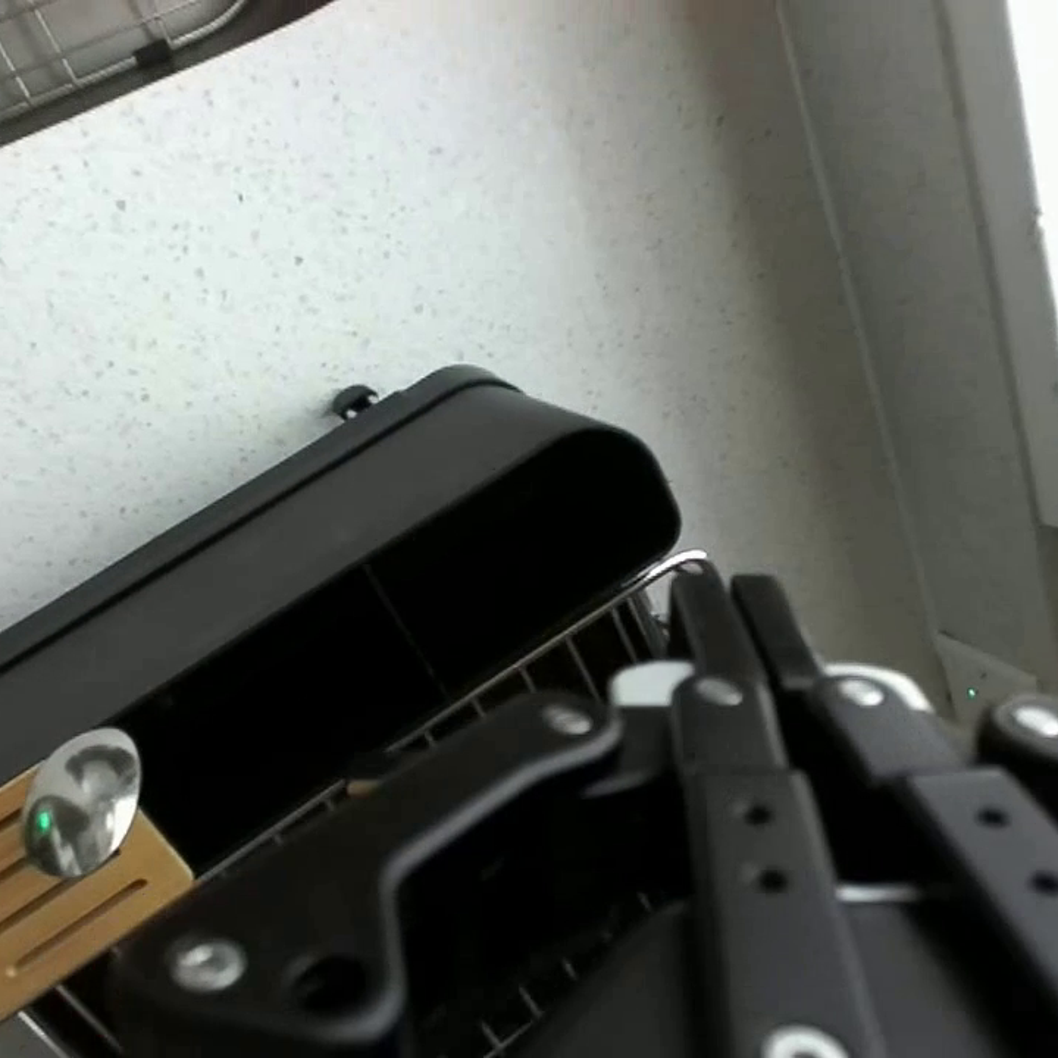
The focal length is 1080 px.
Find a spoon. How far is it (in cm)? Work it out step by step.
Pixel: (84, 800)
Opposite edges: (52, 874), (113, 728)
Span in the image = √((113 - 52)² + (874 - 728)²) = 158 px
True span ≈ 4.1 cm
Distance = focal length · true span / span in the image = 1080 · 4.1 / 158 = 28.0 cm
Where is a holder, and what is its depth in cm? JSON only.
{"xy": [284, 545], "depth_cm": 37.0}
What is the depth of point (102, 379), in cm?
46.4
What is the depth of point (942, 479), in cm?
61.4
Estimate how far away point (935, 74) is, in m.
0.48
